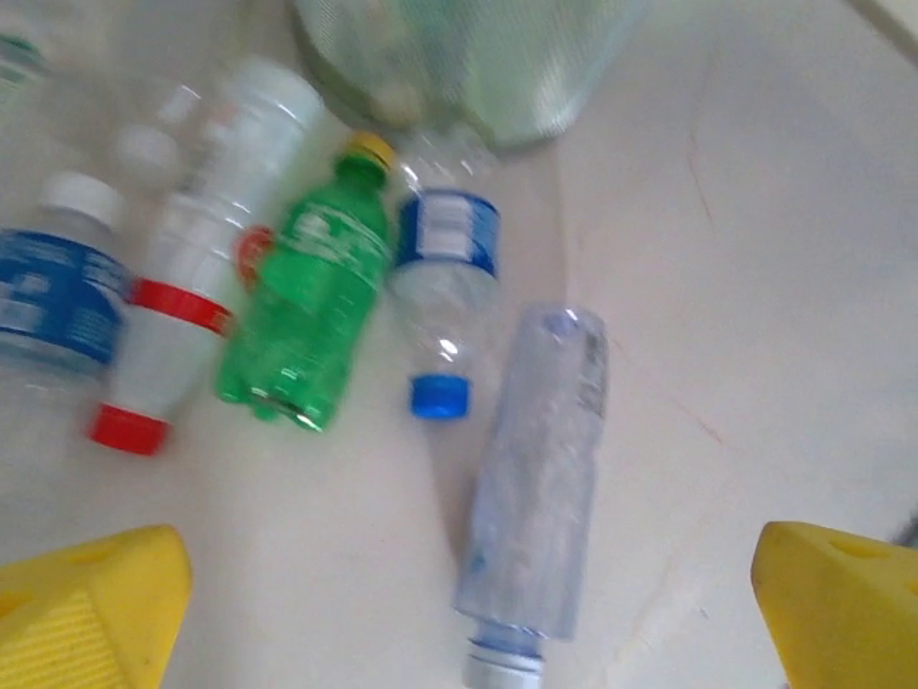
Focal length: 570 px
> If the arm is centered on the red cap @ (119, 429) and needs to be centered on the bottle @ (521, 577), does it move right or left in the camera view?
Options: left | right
right
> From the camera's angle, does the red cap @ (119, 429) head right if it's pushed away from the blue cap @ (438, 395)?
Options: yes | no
no
